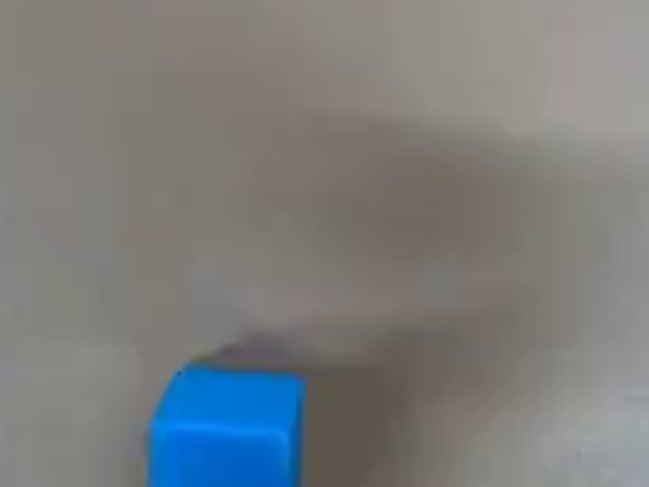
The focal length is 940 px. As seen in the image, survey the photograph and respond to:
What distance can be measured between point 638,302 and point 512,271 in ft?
0.060

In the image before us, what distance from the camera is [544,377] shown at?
0.140 metres

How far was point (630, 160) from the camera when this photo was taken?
131 millimetres

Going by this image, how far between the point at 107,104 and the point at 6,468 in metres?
0.065

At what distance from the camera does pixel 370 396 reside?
144mm

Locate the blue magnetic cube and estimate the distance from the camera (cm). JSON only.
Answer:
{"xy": [225, 437], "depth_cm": 12.6}

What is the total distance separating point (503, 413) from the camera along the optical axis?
5.61 inches

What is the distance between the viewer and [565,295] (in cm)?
13.7

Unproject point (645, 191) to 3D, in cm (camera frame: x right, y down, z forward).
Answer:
(4.4, -0.7, 13.2)

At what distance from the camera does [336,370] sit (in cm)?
14.3

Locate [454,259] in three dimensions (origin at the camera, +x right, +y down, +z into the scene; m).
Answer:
(0.019, 0.002, 0.137)

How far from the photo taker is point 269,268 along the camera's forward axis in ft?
0.457

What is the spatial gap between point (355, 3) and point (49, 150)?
1.95 inches

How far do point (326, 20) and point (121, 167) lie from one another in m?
0.037

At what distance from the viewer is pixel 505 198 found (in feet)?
0.439
